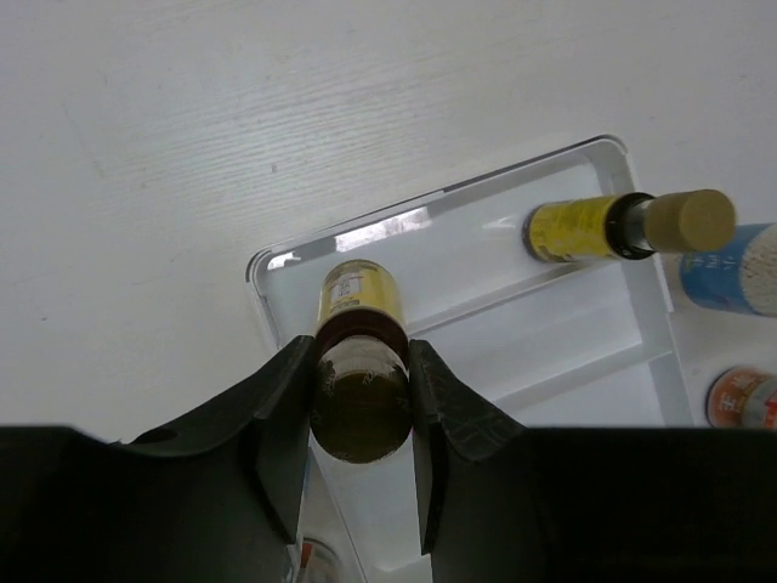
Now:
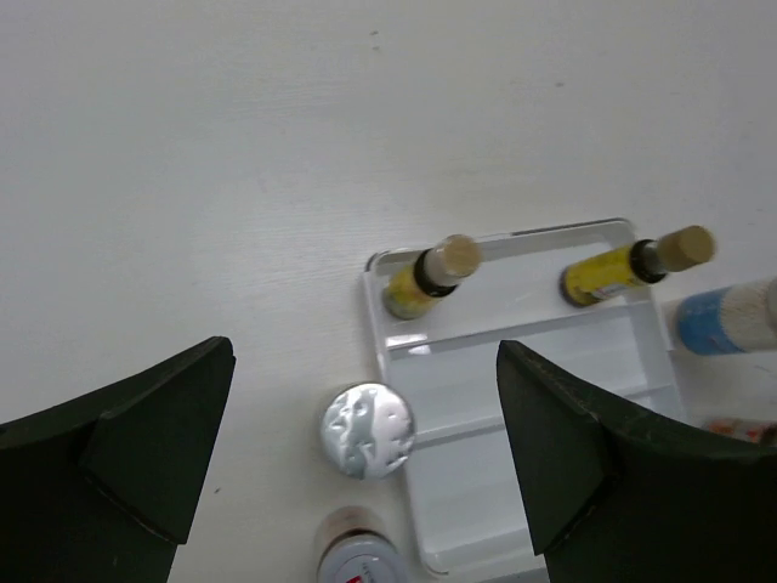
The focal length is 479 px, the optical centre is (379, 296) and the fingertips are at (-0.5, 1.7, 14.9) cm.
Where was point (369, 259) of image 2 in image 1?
[254, 260]
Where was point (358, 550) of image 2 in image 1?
out of view
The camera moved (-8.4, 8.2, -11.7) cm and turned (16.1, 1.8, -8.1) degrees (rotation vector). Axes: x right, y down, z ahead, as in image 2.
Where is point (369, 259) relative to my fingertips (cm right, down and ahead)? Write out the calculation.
Same point in image 1: (254, 260)
Lens distortion: small
Corrected for the turn = (254, 260) rotated by (-16.1, -1.8, 8.1) degrees = (233, 377)
Disparity in x = 233 - 369 = -136 px
Pixels from centre = 233 - 379 = -146 px
Depth = (focal length · move right - pixels from centre · move ahead) / disparity = (479 · (-8.4) - (-146) · (-11.7)) / (-136) = (-4023.6 - 1708.2) / (-136) = -5731.8 / (-136) = 42.1 cm
Right of the camera = (x - centre x) · depth / focal length = (369 - 379) · 42.1 / 479 = -0.9 cm
Down from the camera = (y - centre y) · depth / focal length = (259 - 296) · 42.1 / 479 = -3.3 cm
From the fingertips = (right, down, depth) - fingertips = (-0.9, -3.3, 42.1) - (-0.5, 1.7, 14.9) = (-0.4, -5.0, 27.2) cm
Would the fingertips close on that exact spot? no
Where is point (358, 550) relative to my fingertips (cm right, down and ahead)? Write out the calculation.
Same point in image 1: out of view, so can't triangulate
Estimated depth ≈ 31.9 cm
Right of the camera ≈ -1.4 cm
Down from the camera ≈ 17.1 cm
From the fingertips = (right, down, depth) - fingertips = (-1.4, 17.1, 31.9) - (-0.5, 1.7, 14.9) = (-0.9, 15.4, 17.0) cm
Would the fingertips close on that exact spot? no
